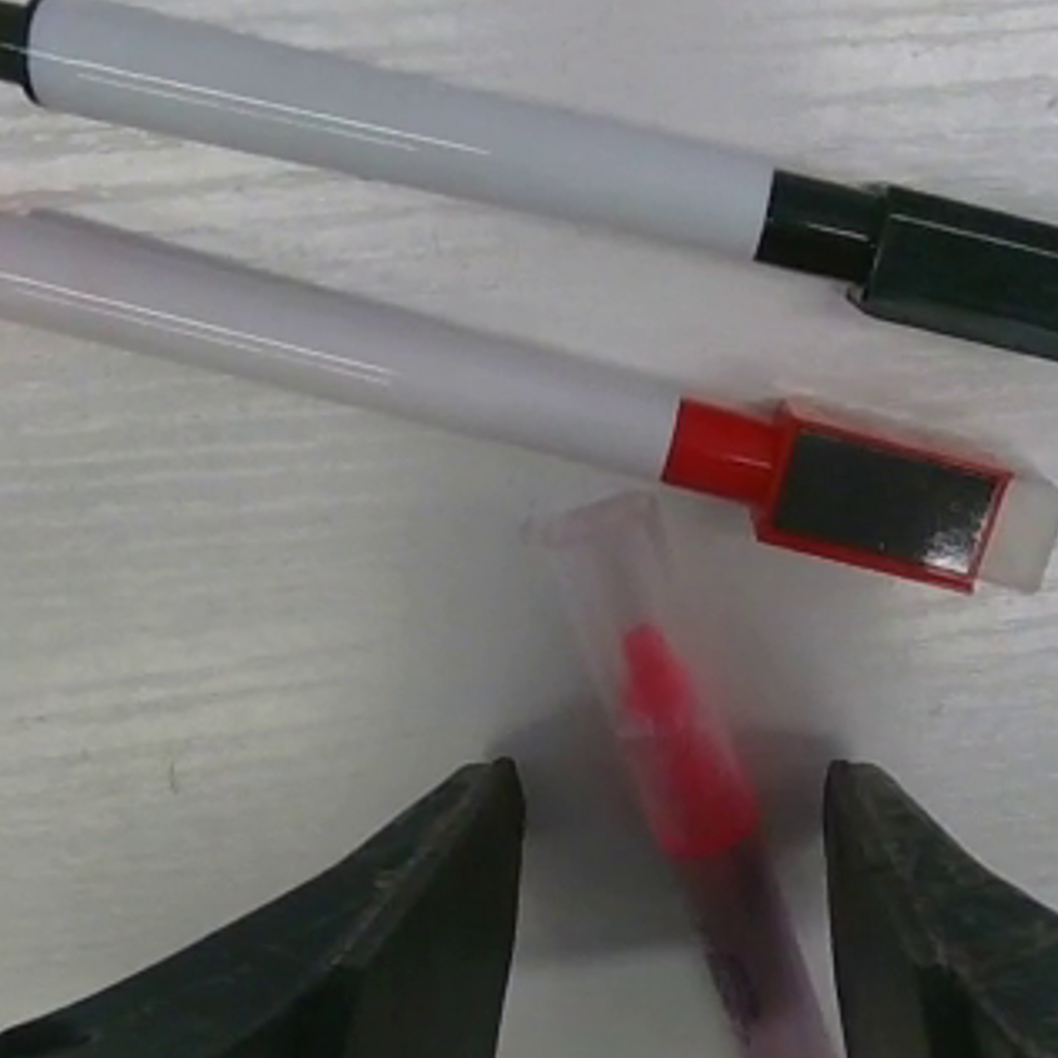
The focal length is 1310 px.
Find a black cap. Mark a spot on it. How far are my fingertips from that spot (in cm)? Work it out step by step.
Where the fingertips would meet: pixel (671, 784), depth: about 14.9 cm
Black cap: pixel (932, 262), depth: about 12.0 cm
Ahead = object depth - fingertip depth = 12.0 - 14.9 = -2.9 cm
Right of the fingertips: about 2.5 cm
Down from the fingertips: about -5.1 cm
Total distance = sqrt(ahead^2 + right^2 + down^2) = sqrt((-2.9)^2 + 2.5^2 + (-5.1)^2) = 6.4 cm
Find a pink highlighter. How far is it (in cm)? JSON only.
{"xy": [604, 547], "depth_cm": 13.9}
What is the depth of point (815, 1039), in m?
0.16
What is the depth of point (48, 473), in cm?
13.4
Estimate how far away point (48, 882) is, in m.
0.15
